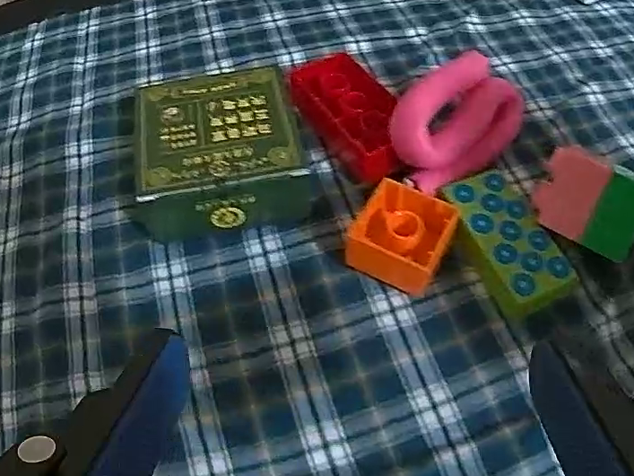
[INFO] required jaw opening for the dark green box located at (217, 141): 6.3cm
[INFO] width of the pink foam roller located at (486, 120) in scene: 4.8cm
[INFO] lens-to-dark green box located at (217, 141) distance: 20.8cm
